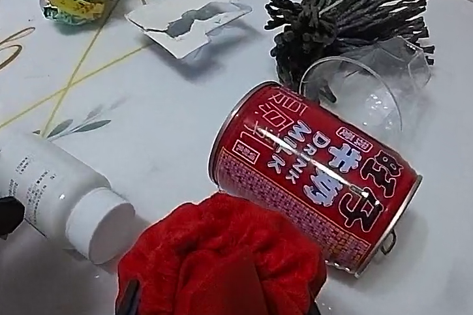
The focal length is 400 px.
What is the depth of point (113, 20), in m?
0.333
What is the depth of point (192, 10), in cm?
28.5
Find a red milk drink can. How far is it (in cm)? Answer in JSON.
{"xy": [281, 152], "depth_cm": 17.2}
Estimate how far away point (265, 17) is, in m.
0.318
